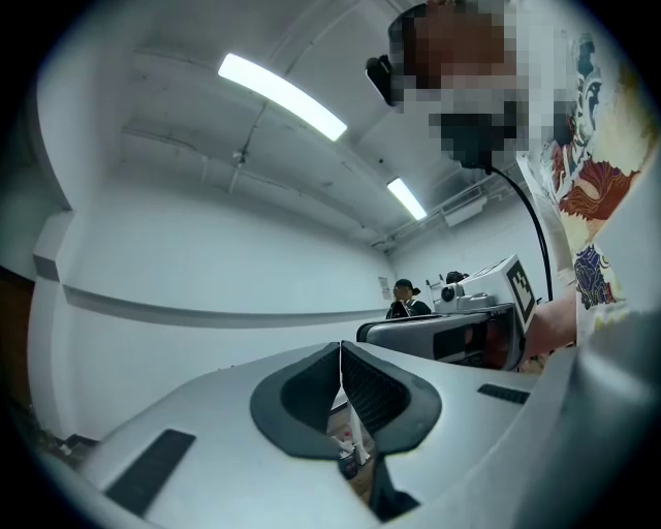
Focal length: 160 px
Query: Along the viewing direction, how far away is point x=437, y=199?
(A) 1.14 meters (B) 3.35 meters (C) 1.96 meters (D) 0.67 meters
Result: B
Query: Judge whether point x=268, y=153 lies more than 1.2 meters away from the camera.
(A) No (B) Yes
Result: B
Query: Estimate the camera's range to point x=353, y=209.
(A) 1.03 meters (B) 1.52 meters (C) 2.24 meters (D) 3.31 meters
Result: D
Query: point x=215, y=265 further than 0.8 meters from cam
(A) Yes (B) No
Result: A
Query: distance from camera to point x=210, y=192?
(A) 1.17 meters (B) 1.85 meters
Result: B
Query: What depth would a depth sensor at the camera report for point x=327, y=289?
(A) 1.72 meters (B) 2.69 meters
Result: B
Query: Report the point-to-point distance between point x=210, y=192 and point x=353, y=209.
(A) 1.29 meters (B) 2.72 meters
Result: B
